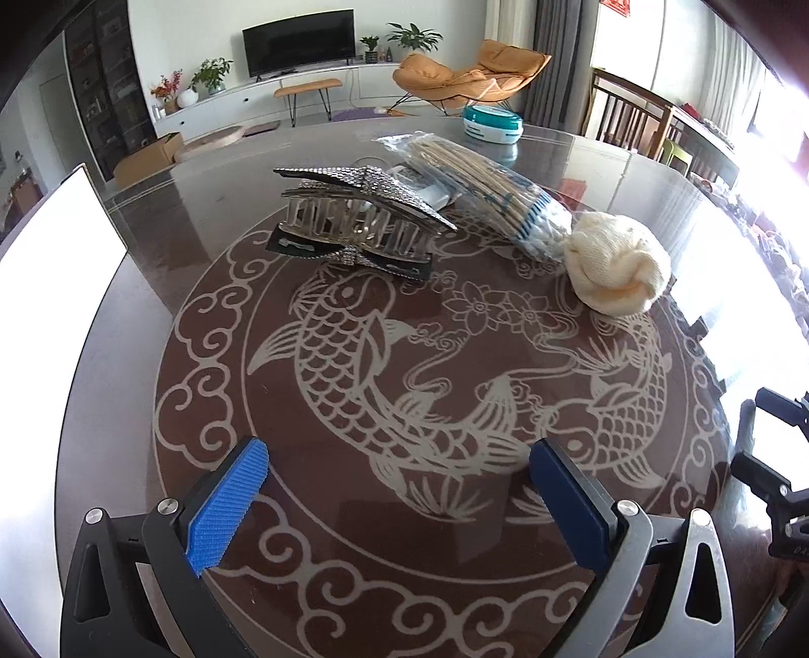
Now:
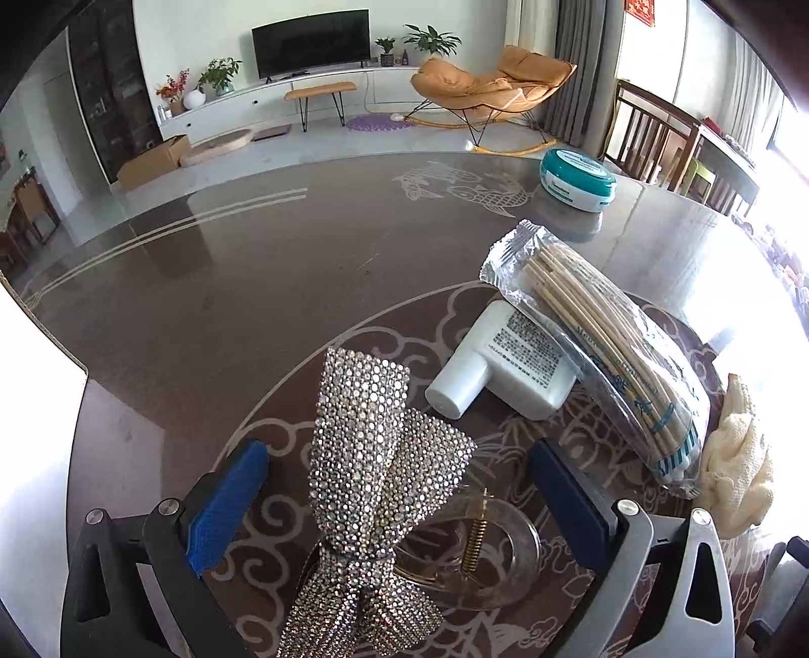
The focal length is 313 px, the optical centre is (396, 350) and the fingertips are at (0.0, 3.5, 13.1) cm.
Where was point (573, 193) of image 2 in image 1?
[483, 130]
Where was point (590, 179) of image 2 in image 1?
[497, 119]
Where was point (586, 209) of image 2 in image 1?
[495, 141]
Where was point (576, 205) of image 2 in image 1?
[486, 138]
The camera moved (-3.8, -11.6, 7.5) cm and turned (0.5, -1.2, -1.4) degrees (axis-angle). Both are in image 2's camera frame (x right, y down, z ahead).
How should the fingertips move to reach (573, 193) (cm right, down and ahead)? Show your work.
In image 1: (483, 130)
Lens distortion: too large to triangulate
Estimated depth ≈ 21.5 cm
Right of the camera ≈ 15.4 cm
Down from the camera ≈ -13.8 cm
Offset = (right, down, depth) - fingertips = (15.4, -13.8, 21.5) - (0.0, 3.5, 13.1) = (15.4, -17.3, 8.4) cm
Between the fingers? no
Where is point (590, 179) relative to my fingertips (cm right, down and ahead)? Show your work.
In image 1: (497, 119)
Lens distortion: too large to triangulate
Estimated depth ≈ 20.2 cm
Right of the camera ≈ 16.9 cm
Down from the camera ≈ -14.8 cm
Offset = (right, down, depth) - fingertips = (16.9, -14.8, 20.2) - (0.0, 3.5, 13.1) = (16.9, -18.3, 7.1) cm
Between the fingers? no
